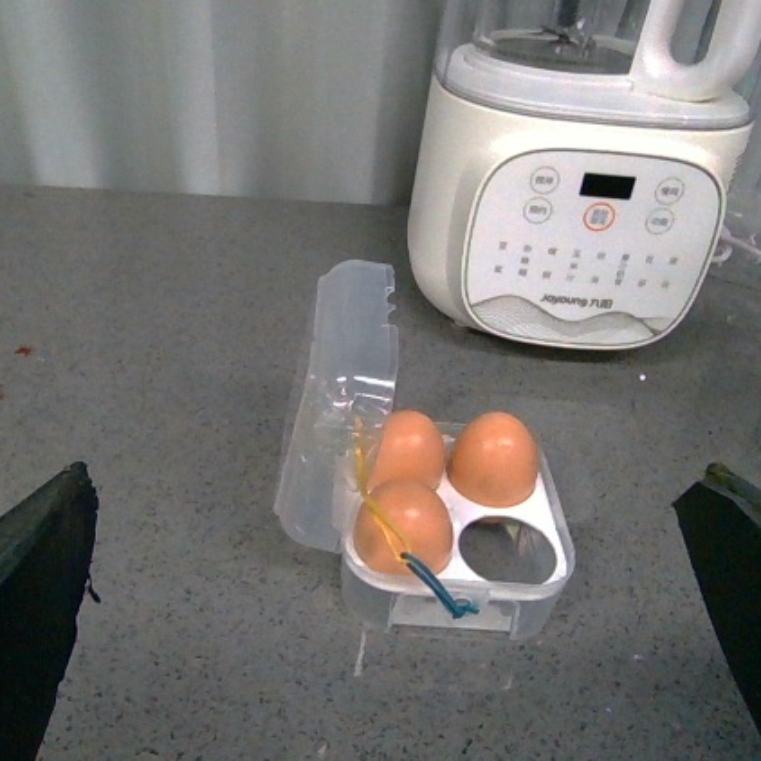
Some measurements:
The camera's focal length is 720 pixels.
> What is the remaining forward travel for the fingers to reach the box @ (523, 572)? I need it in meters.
0.139
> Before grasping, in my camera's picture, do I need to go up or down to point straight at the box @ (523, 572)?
down
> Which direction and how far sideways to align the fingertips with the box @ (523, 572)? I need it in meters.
right: 0.077
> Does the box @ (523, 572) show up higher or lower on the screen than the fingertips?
lower
